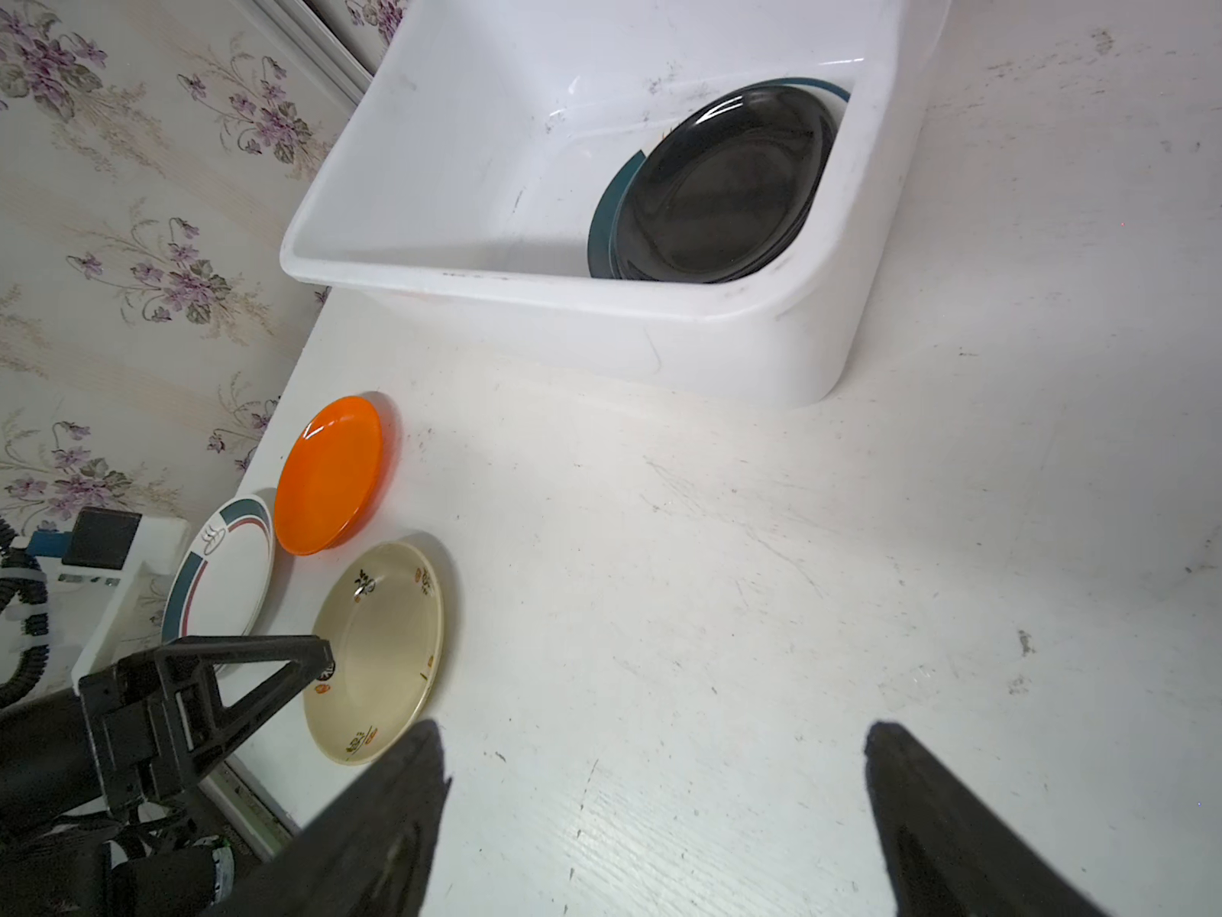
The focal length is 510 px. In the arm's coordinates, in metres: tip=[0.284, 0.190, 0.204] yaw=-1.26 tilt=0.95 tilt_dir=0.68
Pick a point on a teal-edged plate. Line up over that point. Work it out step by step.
Teal-edged plate: pixel (605, 213)
Going straight down, the gripper lands at: (826, 713)
Error right in the picture: about -0.115 m
Error up in the picture: about 0.323 m
Picture right, in the arm's axes = (cos(yaw), sin(yaw)) = (cos(-1.26), sin(-1.26)) = (0.306, -0.952)
Picture up, in the arm's axes = (-sin(yaw), cos(yaw)) = (0.952, 0.306)
Move = error right * picture right + error up * picture up = -0.115 * (0.306, -0.952) + 0.323 * (0.952, 0.306) = (0.272, 0.208) m
Goal = tip + move = (0.284, 0.190) + (0.272, 0.208) = (0.556, 0.398) m
Distance to move = sqrt(0.272^2 + 0.208^2) = 0.342 m
Lined up already (within 0.02 m)? 0.342 >= 0.02, so no
